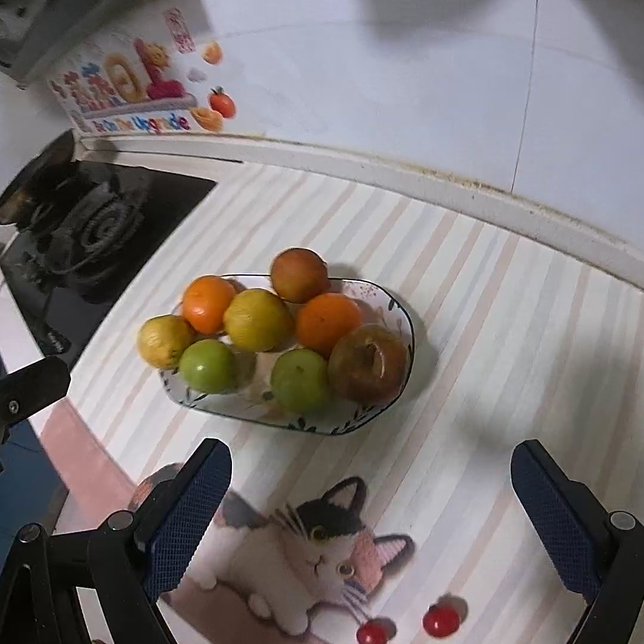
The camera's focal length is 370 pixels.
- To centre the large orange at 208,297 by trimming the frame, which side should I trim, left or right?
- right
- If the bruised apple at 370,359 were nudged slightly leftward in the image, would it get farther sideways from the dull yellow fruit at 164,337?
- no
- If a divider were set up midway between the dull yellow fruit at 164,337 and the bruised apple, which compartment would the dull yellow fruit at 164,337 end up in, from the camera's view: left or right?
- left
